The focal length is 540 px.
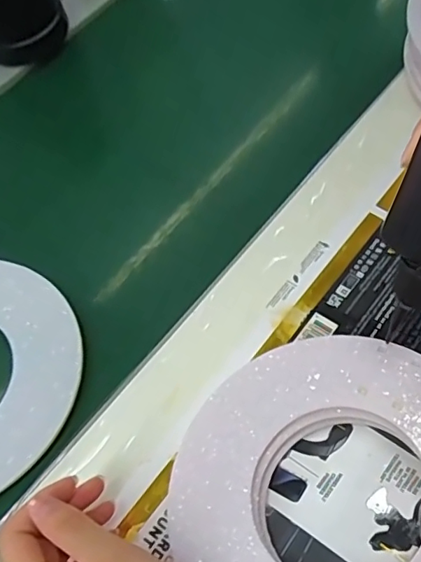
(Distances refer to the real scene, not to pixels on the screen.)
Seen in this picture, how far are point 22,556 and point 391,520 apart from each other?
20.1 centimetres

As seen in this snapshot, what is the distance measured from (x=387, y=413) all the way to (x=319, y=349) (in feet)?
0.192

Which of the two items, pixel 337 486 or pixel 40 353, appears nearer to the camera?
pixel 337 486

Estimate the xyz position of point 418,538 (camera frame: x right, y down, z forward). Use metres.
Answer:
(0.123, 0.153, 0.288)

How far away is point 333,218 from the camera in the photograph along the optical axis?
42.0 centimetres

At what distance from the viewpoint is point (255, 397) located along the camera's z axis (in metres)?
0.329

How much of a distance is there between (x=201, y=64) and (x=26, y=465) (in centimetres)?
45.8

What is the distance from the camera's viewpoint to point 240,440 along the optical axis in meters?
0.317

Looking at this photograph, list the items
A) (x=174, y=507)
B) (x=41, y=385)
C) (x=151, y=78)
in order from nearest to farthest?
(x=174, y=507) → (x=41, y=385) → (x=151, y=78)

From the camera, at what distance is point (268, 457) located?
12.33 inches

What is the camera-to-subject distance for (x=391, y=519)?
0.297 m

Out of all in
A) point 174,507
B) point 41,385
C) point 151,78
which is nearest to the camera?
point 174,507

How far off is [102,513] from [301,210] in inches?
10.09

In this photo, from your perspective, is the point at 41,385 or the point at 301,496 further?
the point at 41,385

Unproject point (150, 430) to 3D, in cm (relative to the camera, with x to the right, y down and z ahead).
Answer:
(-3.7, 10.0, 35.8)

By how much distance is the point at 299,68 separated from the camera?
684 mm

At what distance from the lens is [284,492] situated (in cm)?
32.1

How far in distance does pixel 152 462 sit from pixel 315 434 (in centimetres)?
10.6

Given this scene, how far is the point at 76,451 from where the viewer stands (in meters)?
0.359

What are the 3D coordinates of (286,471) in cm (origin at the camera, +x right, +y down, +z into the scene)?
(4.8, 12.1, 32.8)

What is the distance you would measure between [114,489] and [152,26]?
47.5cm

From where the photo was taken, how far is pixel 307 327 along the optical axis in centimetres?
37.7

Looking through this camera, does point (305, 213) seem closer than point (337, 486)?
No
